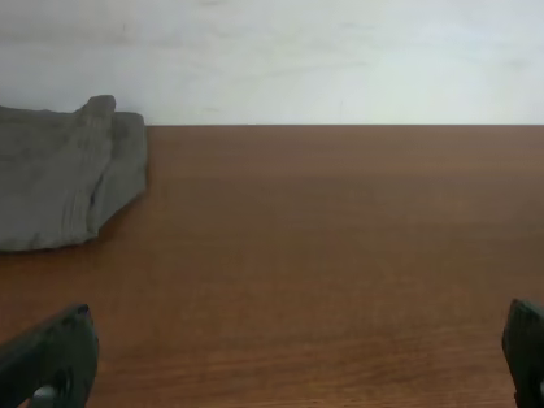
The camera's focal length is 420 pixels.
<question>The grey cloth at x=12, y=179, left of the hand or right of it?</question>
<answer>Left.</answer>
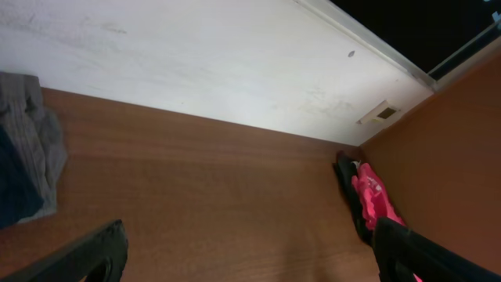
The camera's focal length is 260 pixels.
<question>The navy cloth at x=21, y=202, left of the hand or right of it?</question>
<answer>Left.</answer>
